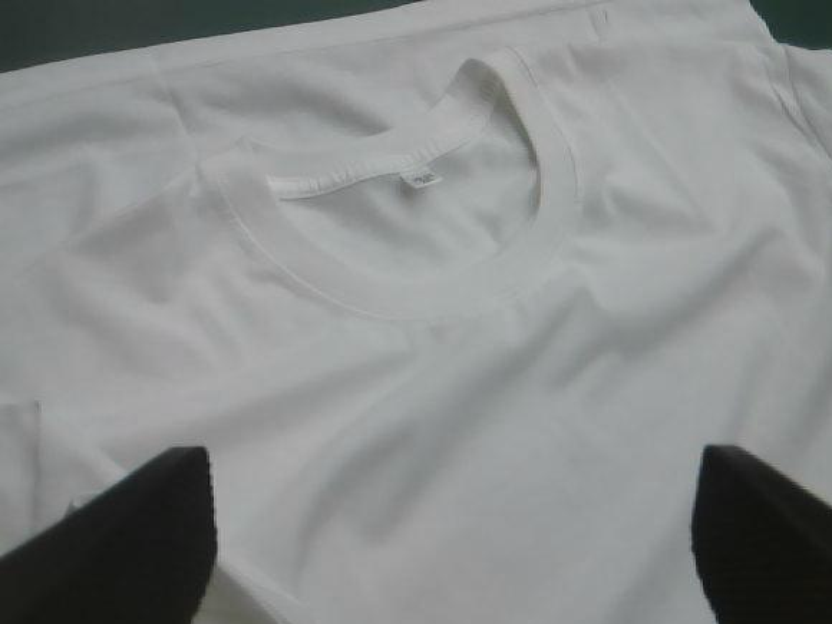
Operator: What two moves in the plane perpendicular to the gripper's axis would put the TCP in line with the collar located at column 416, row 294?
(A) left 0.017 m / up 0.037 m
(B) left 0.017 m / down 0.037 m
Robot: (B) left 0.017 m / down 0.037 m
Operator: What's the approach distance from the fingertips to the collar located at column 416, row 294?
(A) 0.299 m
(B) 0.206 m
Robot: (B) 0.206 m
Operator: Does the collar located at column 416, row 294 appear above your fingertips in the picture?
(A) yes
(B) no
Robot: (A) yes
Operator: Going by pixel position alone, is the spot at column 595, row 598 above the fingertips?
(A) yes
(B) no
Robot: (B) no
